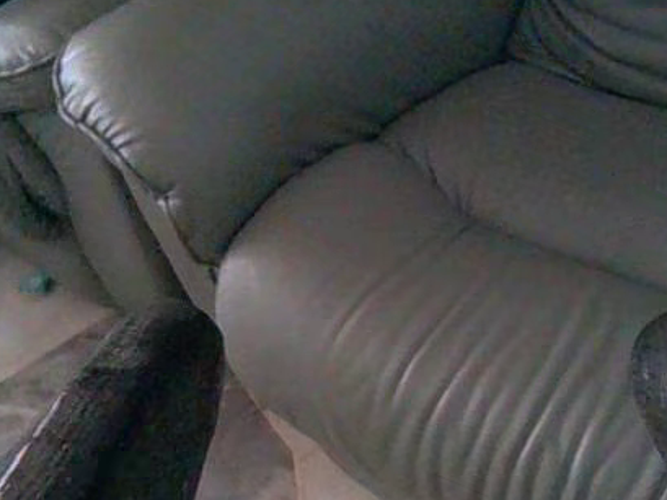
Q1. I need the actual distance from the spot at pixel (573, 219) to the spot at pixel (379, 162), not the on-screen one.
(A) 1536 millimeters (B) 385 millimeters (C) 769 millimeters (D) 192 millimeters
A1. D

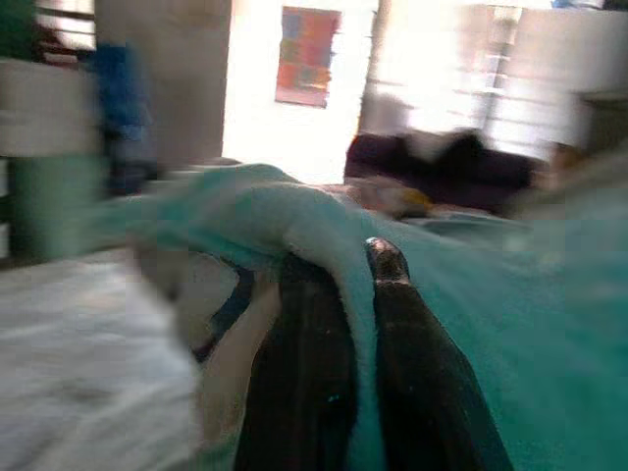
Q2. I need the actual distance from the spot at pixel (281, 313) to the spot at pixel (310, 227), not the on-screen one.
(A) 47 millimeters (B) 15 millimeters (C) 8 millimeters (D) 26 millimeters
A2. D

